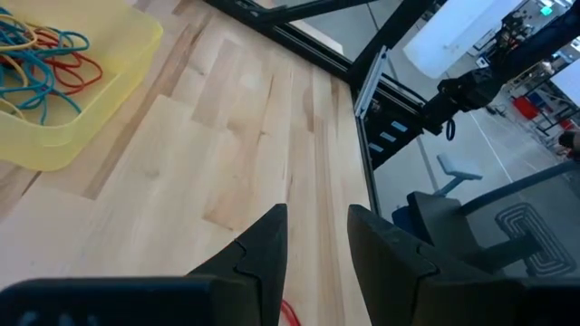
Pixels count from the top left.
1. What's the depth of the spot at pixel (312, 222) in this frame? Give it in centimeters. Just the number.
35
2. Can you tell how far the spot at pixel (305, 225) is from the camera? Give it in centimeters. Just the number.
34
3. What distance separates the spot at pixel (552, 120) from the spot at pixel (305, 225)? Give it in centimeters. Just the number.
552
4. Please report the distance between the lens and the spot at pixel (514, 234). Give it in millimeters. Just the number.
1228
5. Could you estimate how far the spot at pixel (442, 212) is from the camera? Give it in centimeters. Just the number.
129
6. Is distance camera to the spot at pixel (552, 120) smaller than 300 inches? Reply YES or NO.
YES
